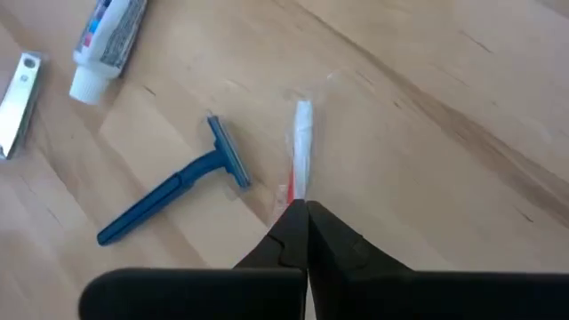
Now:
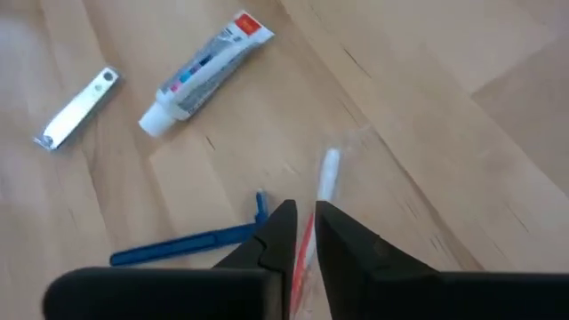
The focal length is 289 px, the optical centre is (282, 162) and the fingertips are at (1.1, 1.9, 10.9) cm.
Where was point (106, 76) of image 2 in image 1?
[27, 64]
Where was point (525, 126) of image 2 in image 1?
out of view
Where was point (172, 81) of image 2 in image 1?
[83, 35]
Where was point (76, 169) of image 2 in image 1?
[38, 168]
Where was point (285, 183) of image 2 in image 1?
[235, 102]
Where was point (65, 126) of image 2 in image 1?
[9, 128]
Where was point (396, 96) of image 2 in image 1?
out of view
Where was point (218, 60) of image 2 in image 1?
out of view
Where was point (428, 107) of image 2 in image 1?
out of view
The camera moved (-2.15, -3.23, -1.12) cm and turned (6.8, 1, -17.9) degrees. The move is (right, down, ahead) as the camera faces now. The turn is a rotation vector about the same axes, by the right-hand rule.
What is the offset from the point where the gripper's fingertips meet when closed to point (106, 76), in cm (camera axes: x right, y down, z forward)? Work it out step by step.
In image 1: (27, 64)
Lens distortion: small
Without the rotation = (27, 64) rotated by (-6.8, -1, 17.9) degrees = (66, 28)
Parallax in y = 28 - 76 = -48 px
Pixels from centre = 28 - 162 = -134 px
Depth = (focal length * move down - pixels from centre * move ahead) / parallax = (289 * (-3.23) - (-134) * (-1.12)) / (-48) = (-933.47 - 150.08) / (-48) = -1083.55 / (-48) = 22.6 cm
Right of the camera = (x - centre x) * depth / focal length = (106 - 282) * 22.6 / 289 = -13.8 cm
Down from the camera = (y - centre y) * depth / focal length = (76 - 162) * 22.6 / 289 = -6.7 cm
From the fingertips = (right, down, depth) - fingertips = (-13.8, -6.7, 22.6) - (1.1, 1.9, 10.9) = (-14.9, -8.6, 11.7) cm
Would closing now pinch that exact spot? no
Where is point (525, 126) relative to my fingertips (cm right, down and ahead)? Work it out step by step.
In image 1: out of view, so can't triangulate
Depth: about 13.2 cm
Right of the camera: about 11.3 cm
Down from the camera: about -1.6 cm
From the fingertips = (right, down, depth) - fingertips = (11.3, -1.6, 13.2) - (1.1, 1.9, 10.9) = (10.2, -3.5, 2.3) cm
Would closing now pinch that exact spot? no
